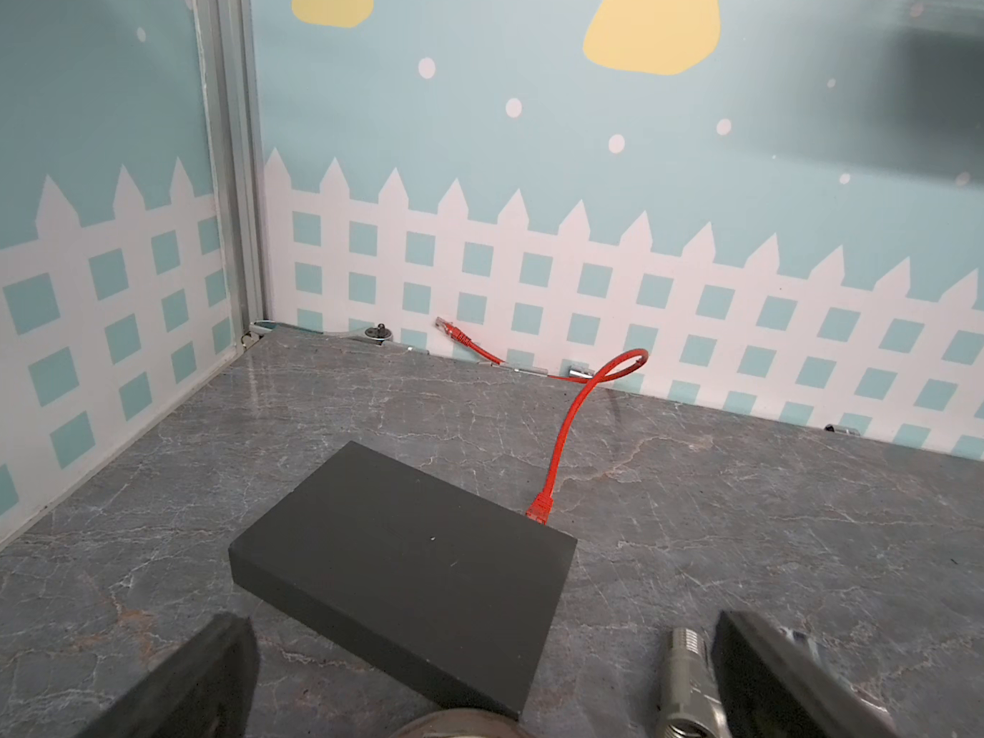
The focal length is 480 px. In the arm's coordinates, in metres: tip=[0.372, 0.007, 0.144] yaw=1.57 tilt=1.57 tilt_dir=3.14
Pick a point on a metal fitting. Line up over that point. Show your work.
Metal fitting: at (693, 737)
Where the gripper would land: below the image
Gap right in the image ≈ 0.106 m
Gap up in the image ≈ 0.051 m
Image right, in the arm's axes = (cos(yaw), sin(yaw)) = (cos(1.57), sin(1.57)) = (0.001, 1.000)
Image up, in the arm's axes = (-sin(yaw), cos(yaw)) = (-1.000, 0.001)
Move = gap right × image right + gap up × image up = 0.106 × (0.001, 1.000) + 0.051 × (-1.000, 0.001) = (-0.051, 0.106) m
New position = tip + move = (0.372, 0.007) + (-0.051, 0.106) = (0.321, 0.113) m
Length of the move = √((-0.051)² + 0.106²) = 0.118 m
Lined up before moving (within 0.02 m)? 0.118 ≥ 0.02, so no
